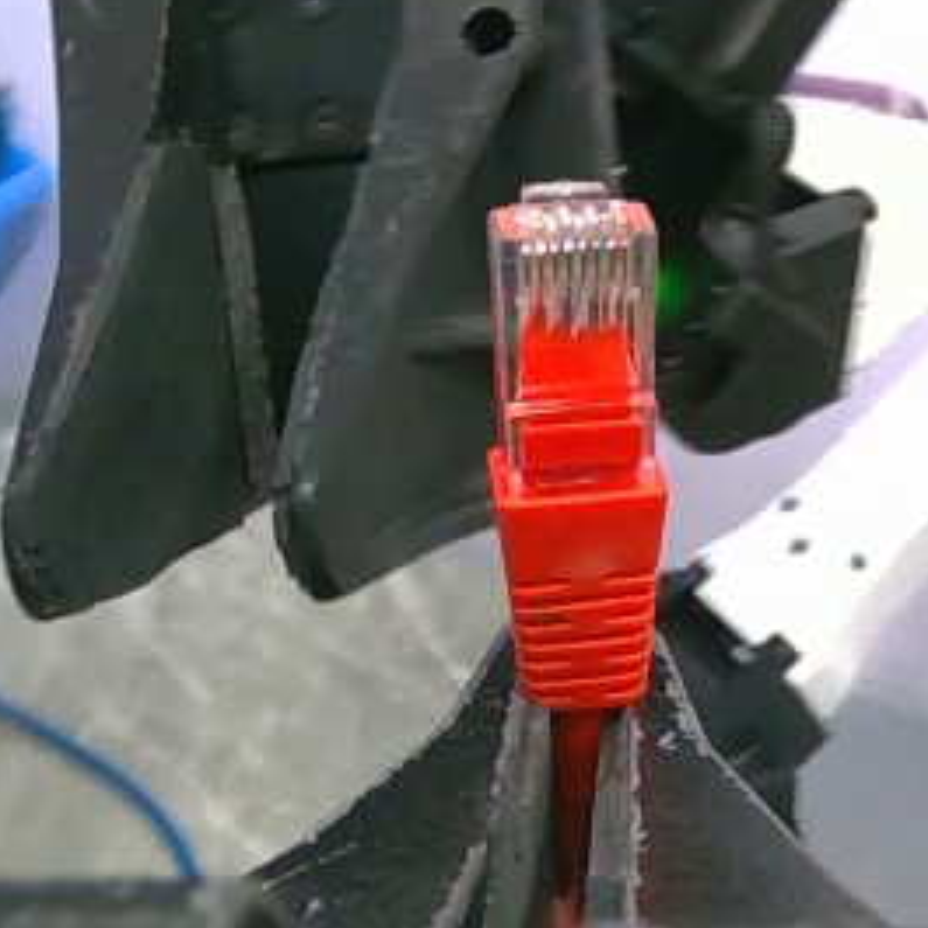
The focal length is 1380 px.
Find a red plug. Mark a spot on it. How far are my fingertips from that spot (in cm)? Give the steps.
Where the fingertips would meet: pixel (595, 655), depth ~ 14.9 cm
Red plug: pixel (579, 492), depth ~ 10.5 cm
Forward = object depth - fingertip depth = 10.5 - 14.9 = -4.4 cm
Right of the fingertips ~ 0.1 cm
Down from the fingertips ~ -1.8 cm
Distance = sqrt(forward**2 + right**2 + down**2) = sqrt((-4.4)**2 + 0.1**2 + (-1.8)**2) = 4.8 cm
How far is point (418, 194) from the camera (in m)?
0.16
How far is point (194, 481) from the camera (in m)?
0.18
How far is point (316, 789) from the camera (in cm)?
56.5
